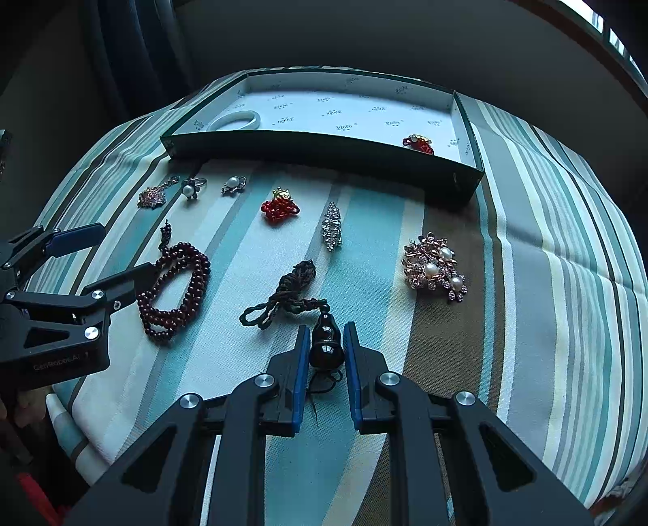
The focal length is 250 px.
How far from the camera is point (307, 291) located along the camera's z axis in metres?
0.151

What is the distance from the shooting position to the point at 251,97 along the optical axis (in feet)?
0.999

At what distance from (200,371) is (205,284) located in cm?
5.6

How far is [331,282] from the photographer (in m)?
0.153

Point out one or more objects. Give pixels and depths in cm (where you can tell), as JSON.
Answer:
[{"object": "black gourd pendant", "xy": [326, 344], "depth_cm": 11.3}, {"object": "dark red bead bracelet", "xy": [174, 291]}, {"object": "pearl brooch", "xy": [435, 265], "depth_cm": 14.2}]

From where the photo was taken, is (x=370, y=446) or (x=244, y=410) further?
(x=370, y=446)

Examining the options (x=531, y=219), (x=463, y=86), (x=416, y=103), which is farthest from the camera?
(x=463, y=86)

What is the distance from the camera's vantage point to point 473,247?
0.159m

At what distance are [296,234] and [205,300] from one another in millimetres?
77

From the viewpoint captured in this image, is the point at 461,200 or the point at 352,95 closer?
the point at 461,200

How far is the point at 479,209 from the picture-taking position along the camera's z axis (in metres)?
0.177

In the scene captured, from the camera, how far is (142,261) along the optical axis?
0.547ft

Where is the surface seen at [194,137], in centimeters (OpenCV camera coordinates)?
(-13.4, -13.6, 19.9)

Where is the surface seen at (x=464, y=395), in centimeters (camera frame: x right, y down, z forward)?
(4.6, 4.1, 6.6)

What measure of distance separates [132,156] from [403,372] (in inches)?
16.53

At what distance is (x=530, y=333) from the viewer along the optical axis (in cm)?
12.6

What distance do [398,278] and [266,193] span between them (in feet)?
0.408

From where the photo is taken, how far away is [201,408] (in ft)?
0.205
